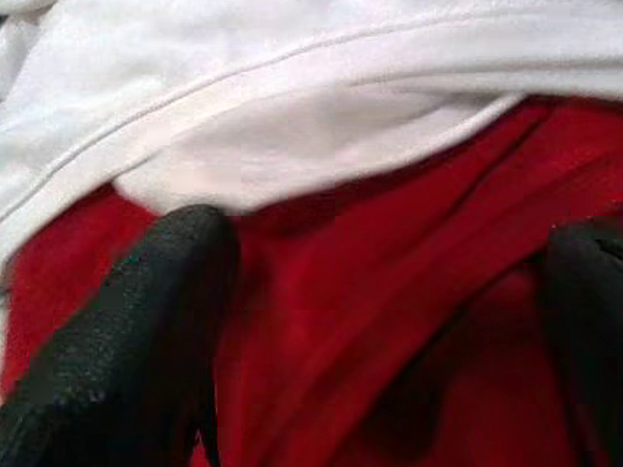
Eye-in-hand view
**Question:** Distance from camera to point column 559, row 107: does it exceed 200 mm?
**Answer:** no

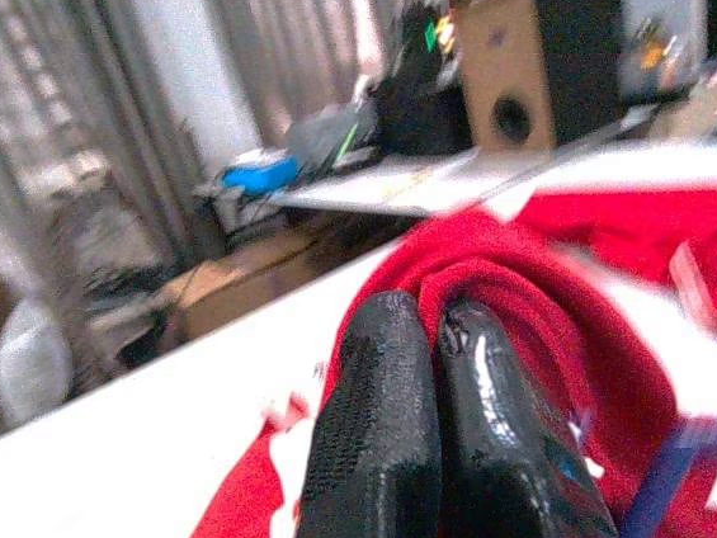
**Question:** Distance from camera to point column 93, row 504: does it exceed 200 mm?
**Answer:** yes

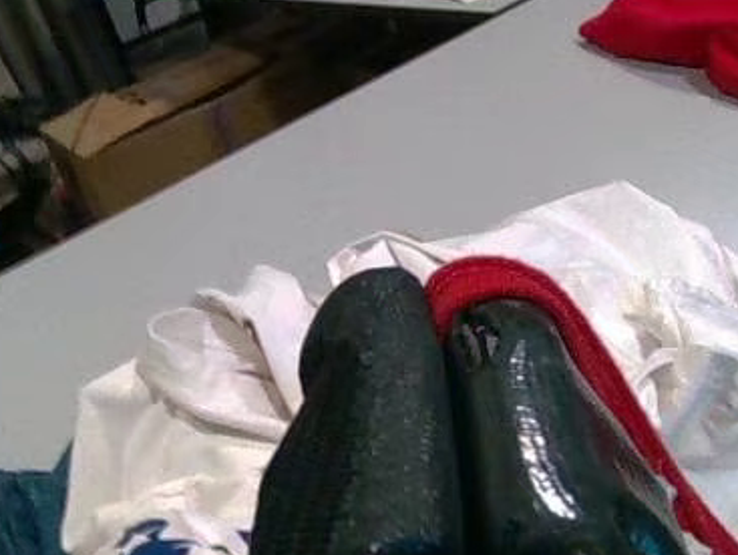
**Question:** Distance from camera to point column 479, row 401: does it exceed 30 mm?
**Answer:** yes

